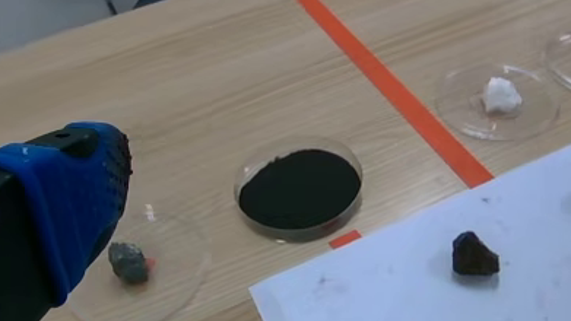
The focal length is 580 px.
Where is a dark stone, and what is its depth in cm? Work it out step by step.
Location: (472, 257)
Opposite edges: (453, 253), (495, 253)
Apparent size = 495 - 453 = 42 px
Actual size ~ 2.3 cm
Distance from the camera = focal length * actual size / apparent size = 580 * 2.3 / 42 = 31.8 cm
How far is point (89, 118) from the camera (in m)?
0.481
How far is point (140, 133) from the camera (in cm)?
46.0
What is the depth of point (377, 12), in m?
0.553
